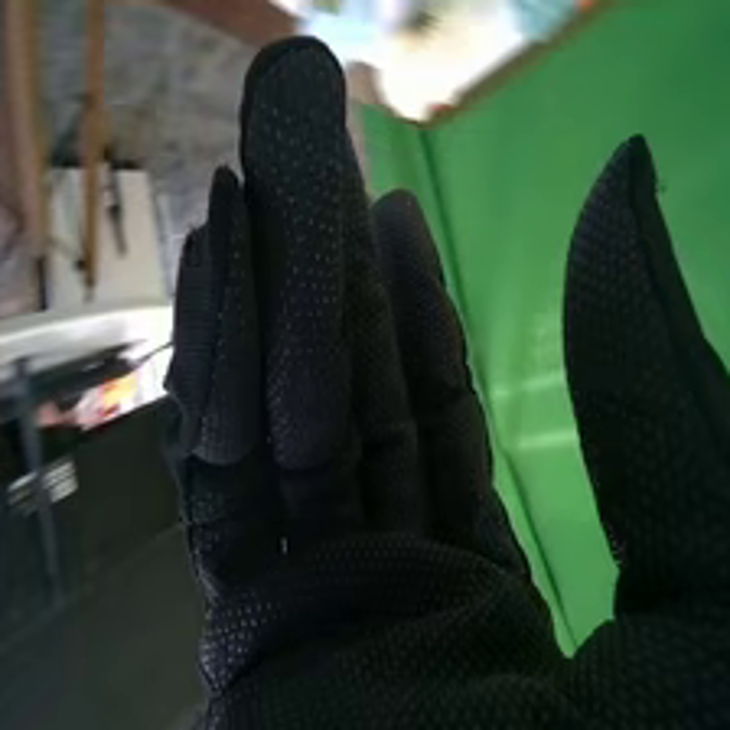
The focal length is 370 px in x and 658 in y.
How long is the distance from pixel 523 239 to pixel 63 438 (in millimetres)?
1232

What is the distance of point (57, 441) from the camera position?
67.8cm

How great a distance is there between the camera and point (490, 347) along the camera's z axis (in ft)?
4.214

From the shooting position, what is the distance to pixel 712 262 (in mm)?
956

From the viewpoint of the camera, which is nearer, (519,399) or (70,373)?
(70,373)

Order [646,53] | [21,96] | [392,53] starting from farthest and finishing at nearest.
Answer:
1. [646,53]
2. [21,96]
3. [392,53]

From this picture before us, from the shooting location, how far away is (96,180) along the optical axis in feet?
2.822

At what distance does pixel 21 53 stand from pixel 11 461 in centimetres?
37.3

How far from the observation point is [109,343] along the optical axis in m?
0.689

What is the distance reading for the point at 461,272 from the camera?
51.77 inches

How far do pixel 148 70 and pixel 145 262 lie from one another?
0.708 meters

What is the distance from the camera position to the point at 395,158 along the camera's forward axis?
1.397 metres

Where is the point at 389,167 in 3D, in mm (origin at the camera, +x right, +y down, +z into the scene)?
(80, -420, 1411)

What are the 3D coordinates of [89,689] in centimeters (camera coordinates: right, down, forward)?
(-50.6, 33.3, 66.2)

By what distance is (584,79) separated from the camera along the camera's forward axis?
1.059 m

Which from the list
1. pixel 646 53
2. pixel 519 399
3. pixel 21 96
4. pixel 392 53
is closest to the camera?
pixel 392 53

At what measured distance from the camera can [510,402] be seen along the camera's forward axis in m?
1.272

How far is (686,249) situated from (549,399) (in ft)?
1.379

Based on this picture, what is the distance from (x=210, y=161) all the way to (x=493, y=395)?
1960 millimetres

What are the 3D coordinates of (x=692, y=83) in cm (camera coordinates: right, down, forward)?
(83.5, -40.5, 94.2)

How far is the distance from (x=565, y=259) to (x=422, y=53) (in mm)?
1054

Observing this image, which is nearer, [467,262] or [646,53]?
[646,53]
